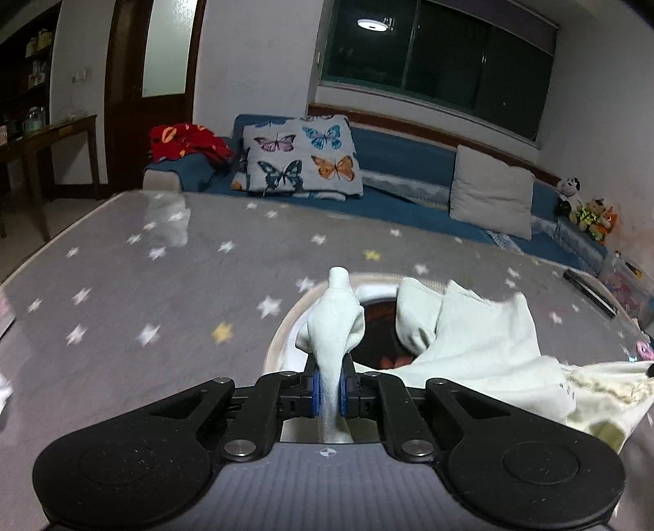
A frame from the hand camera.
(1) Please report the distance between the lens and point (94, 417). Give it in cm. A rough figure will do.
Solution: 17 centimetres
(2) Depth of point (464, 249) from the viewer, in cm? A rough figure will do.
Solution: 53 centimetres
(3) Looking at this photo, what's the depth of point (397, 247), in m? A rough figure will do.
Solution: 0.49 metres
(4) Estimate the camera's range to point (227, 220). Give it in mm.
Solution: 473 millimetres
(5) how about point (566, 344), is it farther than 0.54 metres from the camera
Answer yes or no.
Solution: no
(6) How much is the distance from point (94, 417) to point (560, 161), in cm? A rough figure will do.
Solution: 289 centimetres
